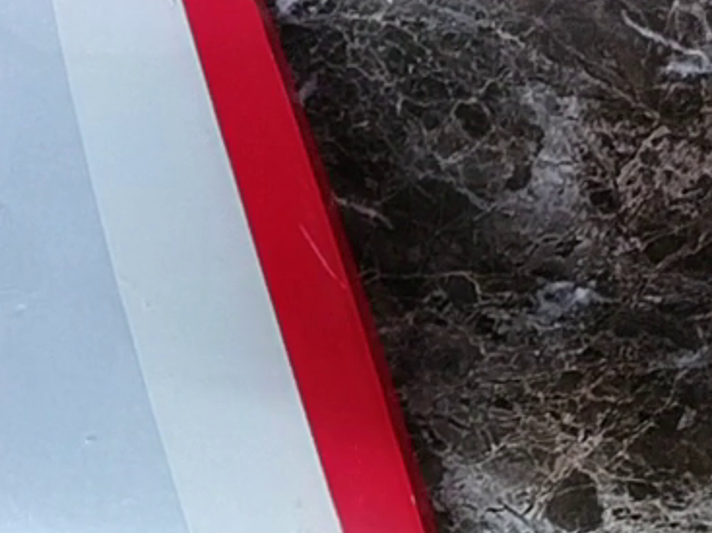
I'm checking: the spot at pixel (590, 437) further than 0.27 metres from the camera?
No.

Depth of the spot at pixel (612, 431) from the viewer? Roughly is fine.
0.16 metres.

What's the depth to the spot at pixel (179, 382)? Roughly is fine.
0.18 metres.

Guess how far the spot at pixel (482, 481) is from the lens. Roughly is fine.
0.17 metres.

